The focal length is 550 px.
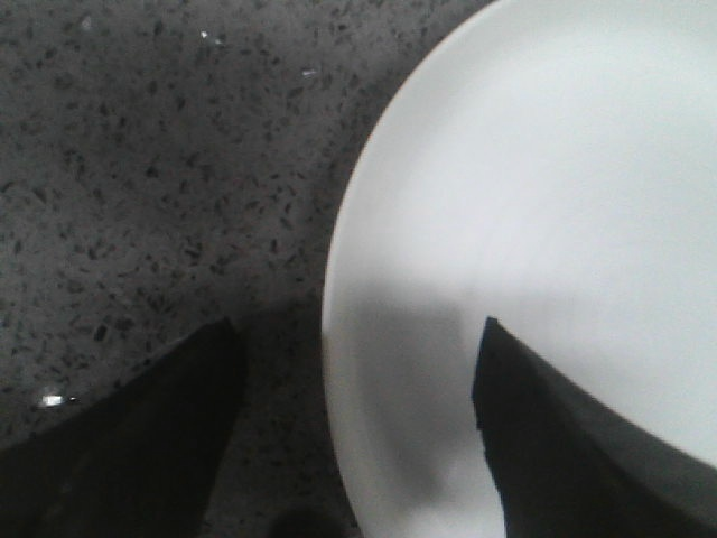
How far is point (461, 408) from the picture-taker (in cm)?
14.2

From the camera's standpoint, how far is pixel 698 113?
0.163m

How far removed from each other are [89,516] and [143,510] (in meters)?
0.015

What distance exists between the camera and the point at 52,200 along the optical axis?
125mm

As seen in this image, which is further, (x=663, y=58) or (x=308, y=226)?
(x=663, y=58)

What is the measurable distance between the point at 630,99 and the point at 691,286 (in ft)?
0.185

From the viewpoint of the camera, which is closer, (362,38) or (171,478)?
(171,478)

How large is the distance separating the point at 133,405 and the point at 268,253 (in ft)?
0.189

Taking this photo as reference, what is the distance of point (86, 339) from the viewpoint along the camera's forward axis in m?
0.124

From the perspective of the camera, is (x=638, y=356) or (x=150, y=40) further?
(x=638, y=356)

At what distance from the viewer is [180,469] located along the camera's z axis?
94 millimetres

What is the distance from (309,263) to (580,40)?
94 mm

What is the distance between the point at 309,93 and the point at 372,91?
0.017m

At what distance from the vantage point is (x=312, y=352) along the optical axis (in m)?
0.135

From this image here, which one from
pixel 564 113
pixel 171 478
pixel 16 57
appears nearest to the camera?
pixel 171 478

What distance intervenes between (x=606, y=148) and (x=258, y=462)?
0.411 feet

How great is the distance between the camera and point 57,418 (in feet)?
0.400

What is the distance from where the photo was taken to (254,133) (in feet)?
0.448

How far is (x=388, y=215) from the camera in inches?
5.13

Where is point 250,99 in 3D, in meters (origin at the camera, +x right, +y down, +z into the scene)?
(-0.027, -0.036, 0.137)

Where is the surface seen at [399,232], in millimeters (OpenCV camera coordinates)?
(10, -3, 135)

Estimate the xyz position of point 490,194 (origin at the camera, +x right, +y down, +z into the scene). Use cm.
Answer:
(3.5, -1.3, 14.7)

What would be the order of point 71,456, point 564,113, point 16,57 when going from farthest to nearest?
point 564,113 > point 16,57 > point 71,456
